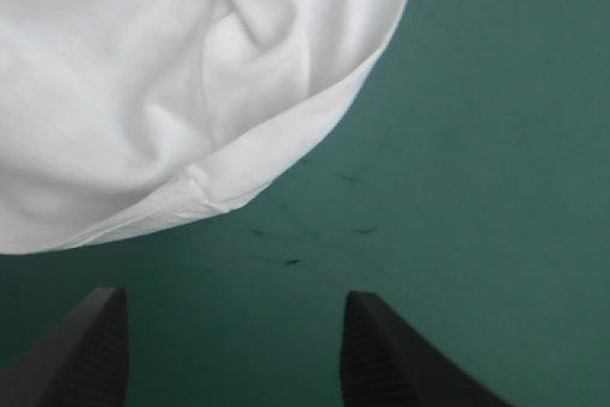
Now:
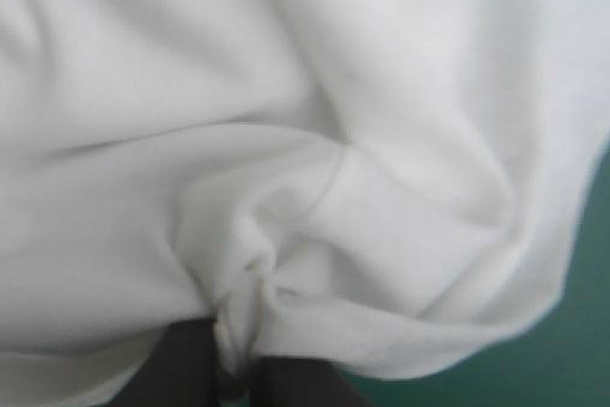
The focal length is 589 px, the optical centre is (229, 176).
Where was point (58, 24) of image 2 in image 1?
out of view
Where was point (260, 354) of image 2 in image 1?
on the gripper
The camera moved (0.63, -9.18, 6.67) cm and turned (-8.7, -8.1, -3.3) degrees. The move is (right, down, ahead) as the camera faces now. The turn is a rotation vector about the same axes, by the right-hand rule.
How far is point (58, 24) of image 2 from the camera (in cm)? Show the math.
Match in image 1: out of view, so can't triangulate
Depth ≈ 9.6 cm
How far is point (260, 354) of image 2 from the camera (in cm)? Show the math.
Match in image 1: it moves with the camera, so can't triangulate
Depth ≈ 9.5 cm
